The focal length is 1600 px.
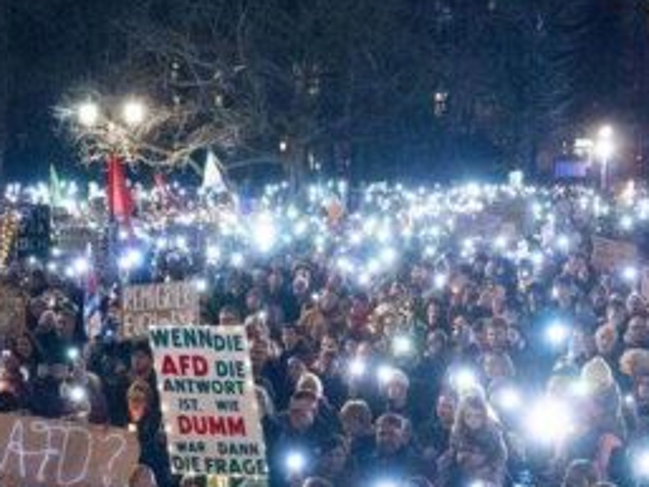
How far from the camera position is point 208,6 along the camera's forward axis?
123ft

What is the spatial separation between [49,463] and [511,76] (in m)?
37.9

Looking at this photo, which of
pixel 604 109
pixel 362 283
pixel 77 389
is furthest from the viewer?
pixel 604 109

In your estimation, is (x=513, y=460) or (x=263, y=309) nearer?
(x=513, y=460)

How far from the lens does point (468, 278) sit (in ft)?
57.4

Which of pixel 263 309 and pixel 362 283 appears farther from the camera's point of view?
pixel 362 283

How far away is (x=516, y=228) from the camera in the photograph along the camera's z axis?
79.9 feet

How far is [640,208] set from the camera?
36878 millimetres

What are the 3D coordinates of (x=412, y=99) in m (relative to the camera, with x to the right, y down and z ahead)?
(2.07, -3.47, 39.35)

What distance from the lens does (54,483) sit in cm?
759

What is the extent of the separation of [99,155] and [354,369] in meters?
29.9

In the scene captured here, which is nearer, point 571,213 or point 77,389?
point 77,389

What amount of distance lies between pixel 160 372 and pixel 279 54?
30.6 m

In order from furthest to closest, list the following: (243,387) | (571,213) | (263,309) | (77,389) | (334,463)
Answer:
(571,213), (263,309), (77,389), (334,463), (243,387)

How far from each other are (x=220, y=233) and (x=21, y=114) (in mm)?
24028

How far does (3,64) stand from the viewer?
45757 millimetres

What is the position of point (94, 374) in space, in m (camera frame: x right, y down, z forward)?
(-1.68, 0.96, 11.62)

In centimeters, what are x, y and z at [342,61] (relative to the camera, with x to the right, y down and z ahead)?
(36, -424, 3787)

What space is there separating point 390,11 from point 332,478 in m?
29.6

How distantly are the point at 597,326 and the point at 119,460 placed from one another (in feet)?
26.3

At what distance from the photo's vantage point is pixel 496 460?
361 inches

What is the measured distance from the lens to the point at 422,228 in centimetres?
2849

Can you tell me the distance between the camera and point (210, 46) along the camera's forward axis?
123ft
